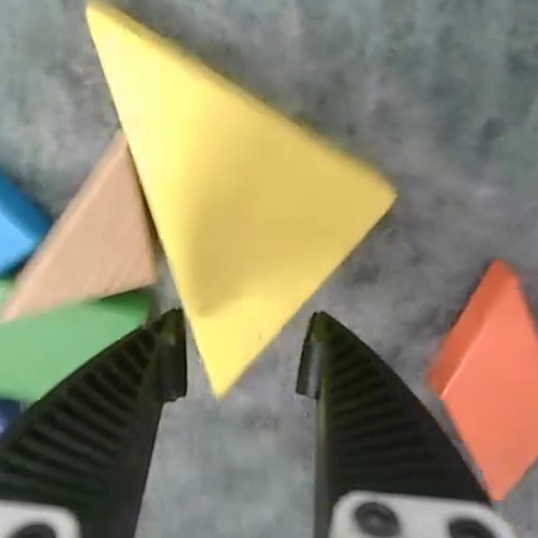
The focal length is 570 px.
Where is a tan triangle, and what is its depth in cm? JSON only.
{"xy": [97, 254], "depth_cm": 12.3}
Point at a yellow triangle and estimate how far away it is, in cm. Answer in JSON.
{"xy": [259, 208], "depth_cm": 11.2}
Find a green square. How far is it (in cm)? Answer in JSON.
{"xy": [40, 348], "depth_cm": 13.6}
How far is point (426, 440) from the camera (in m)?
0.09
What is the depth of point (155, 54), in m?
0.10
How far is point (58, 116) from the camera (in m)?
0.12
